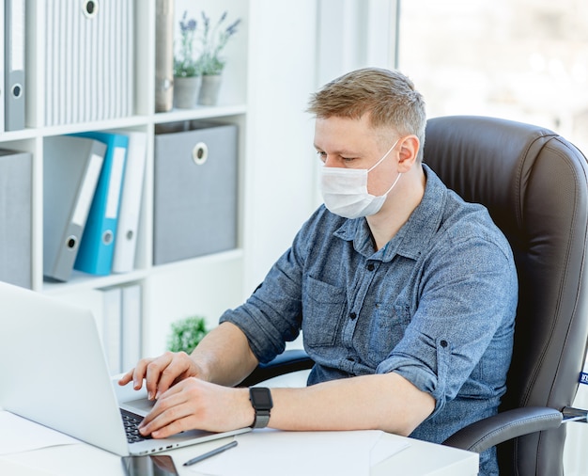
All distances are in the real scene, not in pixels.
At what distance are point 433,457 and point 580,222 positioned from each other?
24.0 inches

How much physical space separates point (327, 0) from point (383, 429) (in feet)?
5.73

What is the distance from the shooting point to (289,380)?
2562mm

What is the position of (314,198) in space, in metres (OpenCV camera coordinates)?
(0.06, -0.12, 3.11)

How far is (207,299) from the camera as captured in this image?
2.95 metres

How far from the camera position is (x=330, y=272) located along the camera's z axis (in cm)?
191

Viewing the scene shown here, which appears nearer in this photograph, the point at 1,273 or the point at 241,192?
the point at 1,273

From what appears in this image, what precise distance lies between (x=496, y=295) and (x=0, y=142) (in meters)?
1.27

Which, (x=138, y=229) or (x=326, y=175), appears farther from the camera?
(x=138, y=229)

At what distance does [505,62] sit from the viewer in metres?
2.77

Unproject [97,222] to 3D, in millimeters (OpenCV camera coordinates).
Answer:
(-493, -39, 2469)

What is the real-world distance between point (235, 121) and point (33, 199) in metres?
0.72

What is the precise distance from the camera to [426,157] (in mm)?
2045

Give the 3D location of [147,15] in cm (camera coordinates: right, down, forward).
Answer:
(-36, -55, 245)

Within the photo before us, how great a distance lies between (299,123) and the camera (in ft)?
9.86

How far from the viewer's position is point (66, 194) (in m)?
2.43

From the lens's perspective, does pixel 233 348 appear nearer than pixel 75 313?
No

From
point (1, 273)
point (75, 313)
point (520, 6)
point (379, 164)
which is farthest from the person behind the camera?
point (520, 6)

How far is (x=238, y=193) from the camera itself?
9.29 ft

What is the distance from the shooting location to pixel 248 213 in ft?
9.30

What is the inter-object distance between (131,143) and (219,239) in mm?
448

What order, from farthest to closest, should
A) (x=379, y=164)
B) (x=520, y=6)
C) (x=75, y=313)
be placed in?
(x=520, y=6) > (x=379, y=164) > (x=75, y=313)

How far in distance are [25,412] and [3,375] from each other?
0.07 meters
